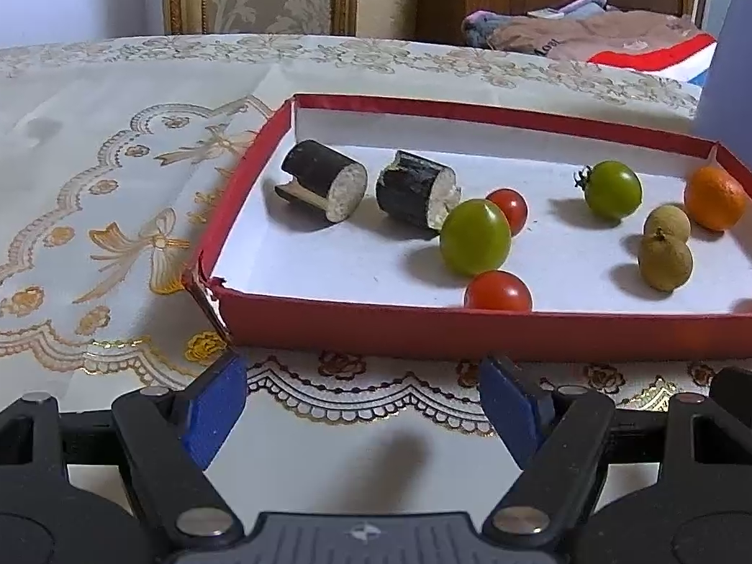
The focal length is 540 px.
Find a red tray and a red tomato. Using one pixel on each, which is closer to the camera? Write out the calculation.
Red tray: pixel (283, 279), depth ≈ 24.2 cm
Red tomato: pixel (495, 289), depth ≈ 20.7 cm
Compare the depths: 20.7 < 24.2
Closer: red tomato
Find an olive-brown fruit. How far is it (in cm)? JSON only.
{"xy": [663, 260], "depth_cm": 23.7}
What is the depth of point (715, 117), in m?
0.409
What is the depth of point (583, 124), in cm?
34.5
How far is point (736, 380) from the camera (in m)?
0.145
